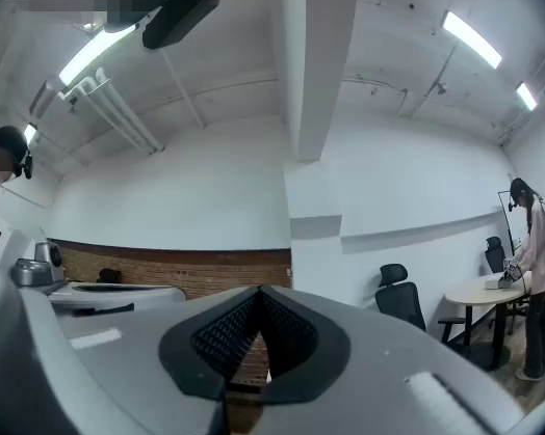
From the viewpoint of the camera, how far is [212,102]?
153.6 cm

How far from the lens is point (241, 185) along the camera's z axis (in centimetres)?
152.1

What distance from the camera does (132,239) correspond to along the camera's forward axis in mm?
1424

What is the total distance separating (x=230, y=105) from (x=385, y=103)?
204.2 centimetres

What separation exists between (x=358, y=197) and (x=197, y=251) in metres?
1.674

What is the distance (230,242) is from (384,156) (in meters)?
1.880

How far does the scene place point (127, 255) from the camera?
152.1 centimetres

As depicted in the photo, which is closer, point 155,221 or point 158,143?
point 155,221

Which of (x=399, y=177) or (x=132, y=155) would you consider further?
(x=132, y=155)

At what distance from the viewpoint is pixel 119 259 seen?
4.973 ft

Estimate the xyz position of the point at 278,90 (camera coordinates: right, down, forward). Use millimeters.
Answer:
(86, -1446, 1487)

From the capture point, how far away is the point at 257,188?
59.01 inches

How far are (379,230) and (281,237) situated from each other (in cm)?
88.1

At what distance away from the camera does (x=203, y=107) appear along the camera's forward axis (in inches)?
62.19

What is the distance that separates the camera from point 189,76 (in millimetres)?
1169

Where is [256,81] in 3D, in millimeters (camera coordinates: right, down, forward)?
(-154, -1481, 1362)

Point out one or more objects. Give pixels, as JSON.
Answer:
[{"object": "round table", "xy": [492, 296]}]

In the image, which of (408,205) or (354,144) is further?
(354,144)
